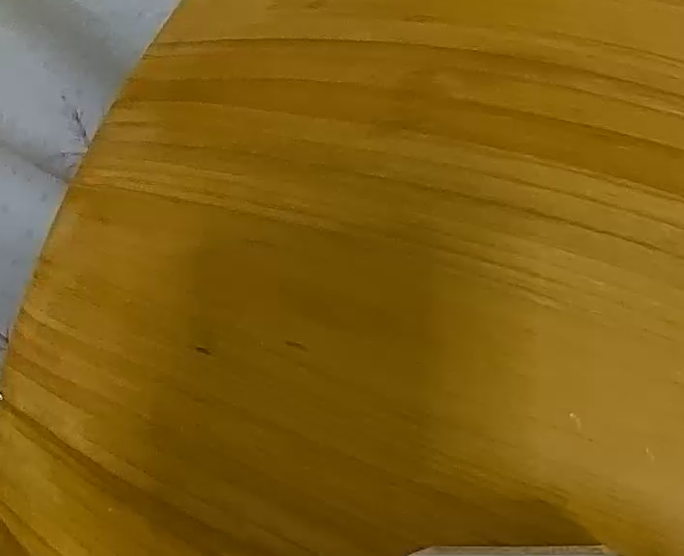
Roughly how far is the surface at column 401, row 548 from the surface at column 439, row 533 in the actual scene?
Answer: Approximately 1.1 cm.
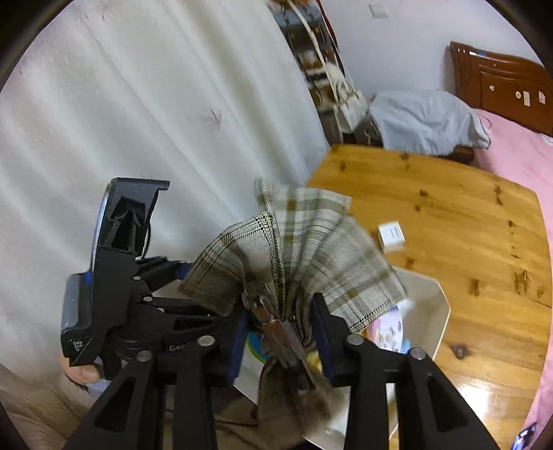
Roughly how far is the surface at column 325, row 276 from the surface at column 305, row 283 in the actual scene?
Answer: Approximately 1.2 cm.
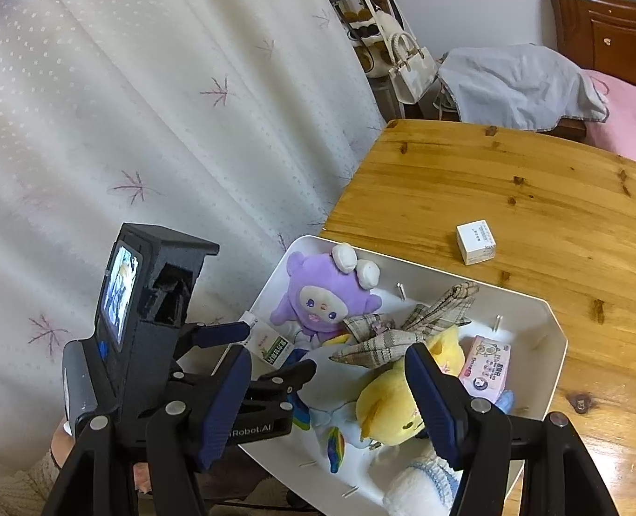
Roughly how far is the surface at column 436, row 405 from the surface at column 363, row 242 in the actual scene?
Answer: Approximately 36.1 cm.
